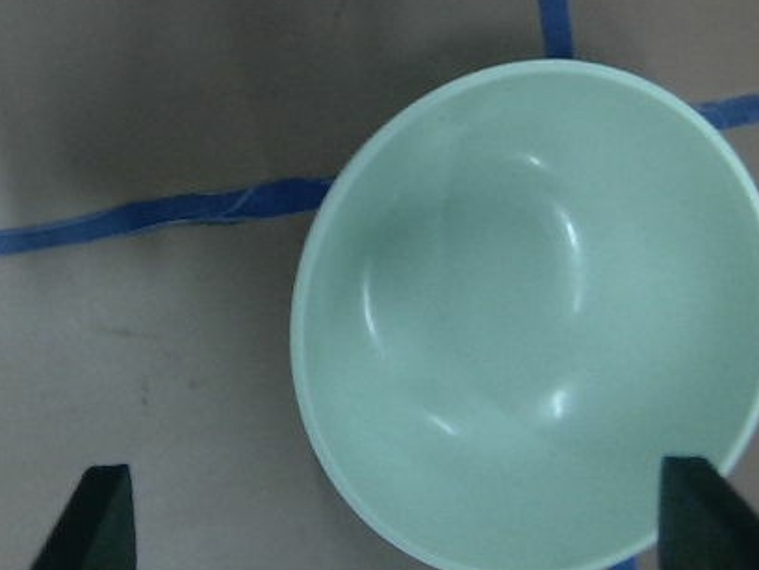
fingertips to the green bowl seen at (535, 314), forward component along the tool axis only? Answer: 9.5 cm.
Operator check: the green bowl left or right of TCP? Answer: Right.
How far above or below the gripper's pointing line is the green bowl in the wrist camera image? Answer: Up: 0.4 cm.
